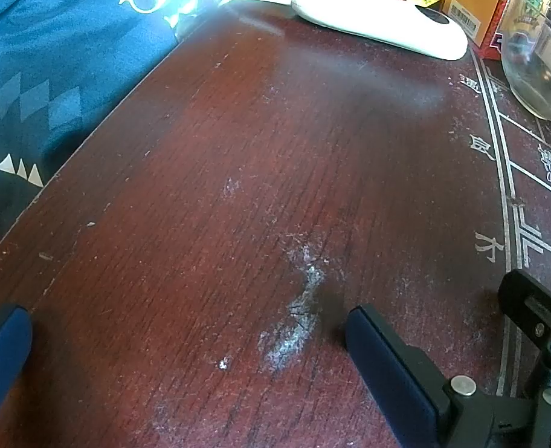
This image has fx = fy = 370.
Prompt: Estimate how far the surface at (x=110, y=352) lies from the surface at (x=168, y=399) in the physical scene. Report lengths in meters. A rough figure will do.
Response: 0.02 meters

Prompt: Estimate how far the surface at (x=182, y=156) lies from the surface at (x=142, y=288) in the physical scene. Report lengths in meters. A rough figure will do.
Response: 0.06 meters

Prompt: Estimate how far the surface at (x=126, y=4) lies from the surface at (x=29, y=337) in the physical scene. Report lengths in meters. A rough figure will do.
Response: 0.17 meters

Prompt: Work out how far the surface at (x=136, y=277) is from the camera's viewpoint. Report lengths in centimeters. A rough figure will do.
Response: 11 centimeters

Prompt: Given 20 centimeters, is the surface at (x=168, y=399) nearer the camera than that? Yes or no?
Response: yes

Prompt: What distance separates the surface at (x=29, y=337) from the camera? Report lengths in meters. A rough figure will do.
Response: 0.09 meters

